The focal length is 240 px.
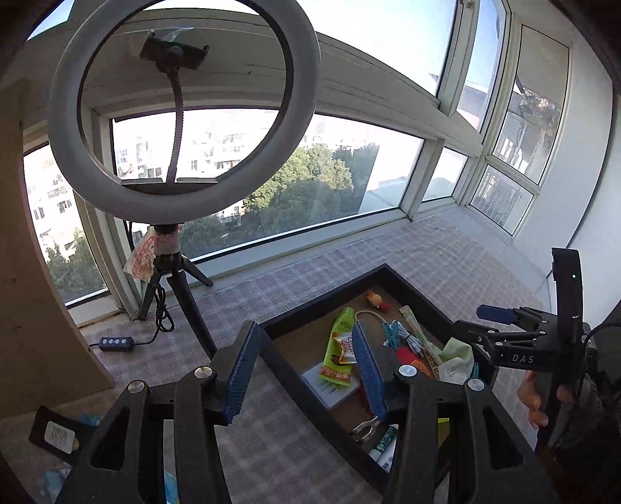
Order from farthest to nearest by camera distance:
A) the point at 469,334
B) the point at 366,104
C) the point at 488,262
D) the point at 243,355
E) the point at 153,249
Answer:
the point at 488,262
the point at 366,104
the point at 153,249
the point at 469,334
the point at 243,355

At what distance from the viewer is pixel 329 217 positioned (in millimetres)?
625

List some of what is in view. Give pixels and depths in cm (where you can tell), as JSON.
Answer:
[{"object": "ring light", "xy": [183, 109]}, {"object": "black tray", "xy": [311, 310], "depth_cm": 38.8}]

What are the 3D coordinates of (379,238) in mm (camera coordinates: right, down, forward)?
(216, -73, 680)

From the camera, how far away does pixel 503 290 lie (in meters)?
0.624

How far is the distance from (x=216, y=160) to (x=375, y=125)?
380 mm

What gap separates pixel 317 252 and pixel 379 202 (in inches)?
12.75

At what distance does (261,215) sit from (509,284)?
0.904 m

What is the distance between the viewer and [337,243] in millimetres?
612

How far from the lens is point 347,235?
0.646m

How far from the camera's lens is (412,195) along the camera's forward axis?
0.783m

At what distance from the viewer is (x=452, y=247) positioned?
29.67 inches

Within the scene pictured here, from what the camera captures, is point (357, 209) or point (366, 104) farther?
point (357, 209)

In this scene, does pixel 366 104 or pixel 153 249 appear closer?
pixel 153 249

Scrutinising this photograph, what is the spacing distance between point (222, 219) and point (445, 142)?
785mm

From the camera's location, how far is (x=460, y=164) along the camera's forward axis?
3.415 feet

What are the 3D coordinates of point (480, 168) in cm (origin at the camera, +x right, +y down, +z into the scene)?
(104.4, -56.8, 106.8)

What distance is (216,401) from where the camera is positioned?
0.060 m
